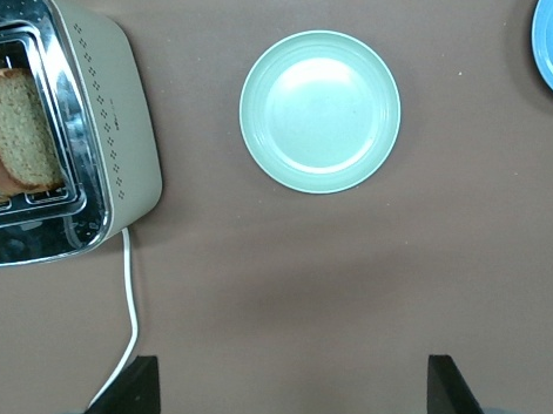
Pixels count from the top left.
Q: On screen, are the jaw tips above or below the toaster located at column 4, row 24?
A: below
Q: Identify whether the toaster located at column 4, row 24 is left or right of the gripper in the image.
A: left
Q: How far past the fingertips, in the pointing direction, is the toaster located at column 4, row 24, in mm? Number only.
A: 231
